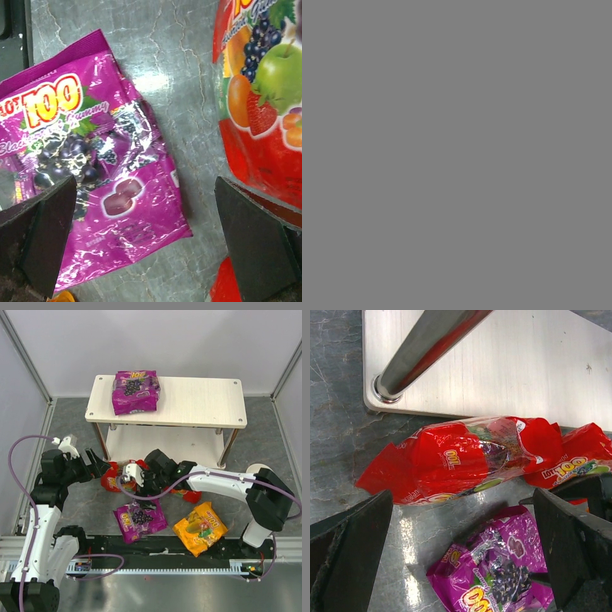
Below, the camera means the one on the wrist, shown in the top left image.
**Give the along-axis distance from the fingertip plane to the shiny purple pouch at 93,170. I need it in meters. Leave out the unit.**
0.030

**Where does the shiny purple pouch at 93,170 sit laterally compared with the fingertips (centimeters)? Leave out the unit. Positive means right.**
-4.0

